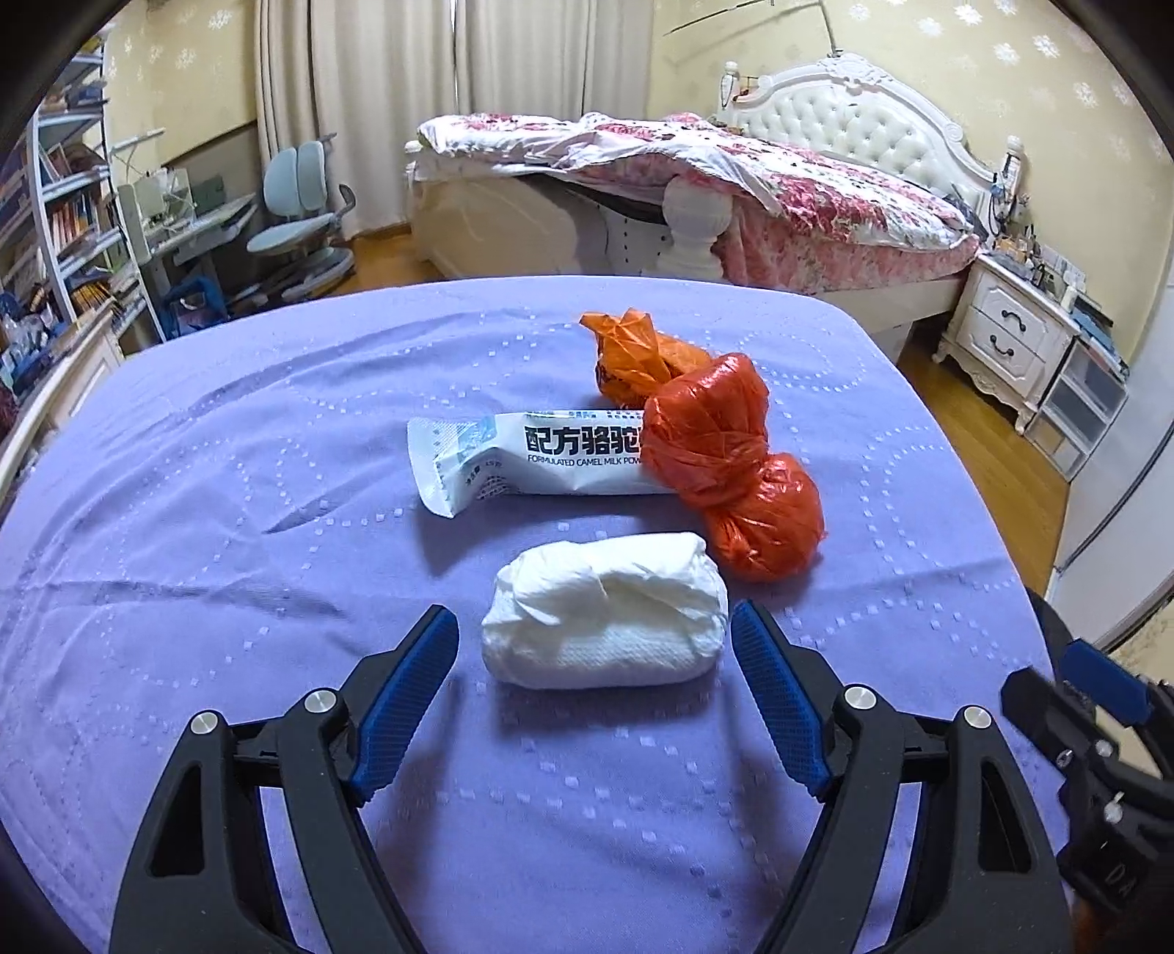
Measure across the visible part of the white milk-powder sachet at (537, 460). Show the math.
Physical span ≈ 2.9 cm
Opposite edges: (534, 412), (540, 495)
Apparent span = sqrt((540 - 534)^2 + (495 - 412)^2) = 83 px
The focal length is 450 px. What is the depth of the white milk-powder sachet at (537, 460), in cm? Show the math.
Depth = focal length * physical span / apparent span = 450 * 2.9 / 83 = 15.7 cm
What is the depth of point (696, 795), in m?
0.099
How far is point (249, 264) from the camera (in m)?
1.694
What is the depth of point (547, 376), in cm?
21.8
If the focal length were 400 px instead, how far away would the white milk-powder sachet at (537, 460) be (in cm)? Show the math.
Depth = focal length * physical span / apparent span = 400 * 2.9 / 83 = 14.0 cm
